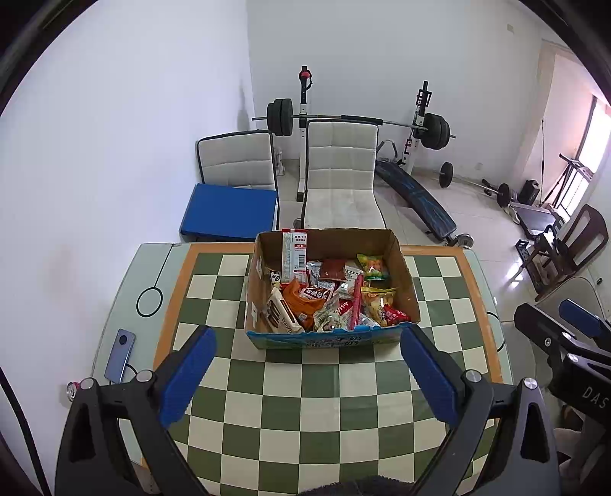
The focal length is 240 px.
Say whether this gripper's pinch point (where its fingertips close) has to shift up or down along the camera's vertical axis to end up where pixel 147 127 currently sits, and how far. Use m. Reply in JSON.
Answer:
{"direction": "up", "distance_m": 0.527}

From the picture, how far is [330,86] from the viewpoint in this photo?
1658 mm

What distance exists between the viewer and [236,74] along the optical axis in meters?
1.309

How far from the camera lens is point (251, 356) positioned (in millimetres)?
463

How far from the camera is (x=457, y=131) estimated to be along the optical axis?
1.754m

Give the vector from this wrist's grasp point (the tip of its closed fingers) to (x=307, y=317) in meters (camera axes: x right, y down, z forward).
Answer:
(0.000, 0.085, 0.343)

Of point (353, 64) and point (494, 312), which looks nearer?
point (494, 312)

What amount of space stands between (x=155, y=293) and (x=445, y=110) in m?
2.565

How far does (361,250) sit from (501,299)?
58.82 inches

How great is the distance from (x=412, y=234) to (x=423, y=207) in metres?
0.229

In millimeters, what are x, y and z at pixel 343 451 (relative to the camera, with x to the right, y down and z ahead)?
(70, 368, 335)

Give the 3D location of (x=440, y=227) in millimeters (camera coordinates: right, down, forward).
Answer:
(981, -237, 1532)

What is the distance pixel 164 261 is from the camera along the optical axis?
622 millimetres

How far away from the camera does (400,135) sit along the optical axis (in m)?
1.851

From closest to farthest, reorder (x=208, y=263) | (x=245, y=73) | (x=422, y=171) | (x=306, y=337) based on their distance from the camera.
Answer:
(x=306, y=337) → (x=208, y=263) → (x=245, y=73) → (x=422, y=171)

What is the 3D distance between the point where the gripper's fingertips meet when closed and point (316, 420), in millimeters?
374

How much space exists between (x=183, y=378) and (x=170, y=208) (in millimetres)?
1020

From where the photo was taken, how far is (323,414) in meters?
0.388

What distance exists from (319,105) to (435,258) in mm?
1841

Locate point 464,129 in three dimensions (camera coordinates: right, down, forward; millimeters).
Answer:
(1592, -1318, 1722)

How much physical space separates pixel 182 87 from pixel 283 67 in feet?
4.137

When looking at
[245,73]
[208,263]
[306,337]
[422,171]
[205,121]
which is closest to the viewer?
[306,337]

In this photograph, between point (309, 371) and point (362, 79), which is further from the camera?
point (362, 79)

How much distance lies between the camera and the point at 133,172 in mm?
613

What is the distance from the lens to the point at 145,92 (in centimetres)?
53.5

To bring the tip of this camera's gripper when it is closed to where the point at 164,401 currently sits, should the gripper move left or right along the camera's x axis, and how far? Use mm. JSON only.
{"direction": "left", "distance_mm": 53}
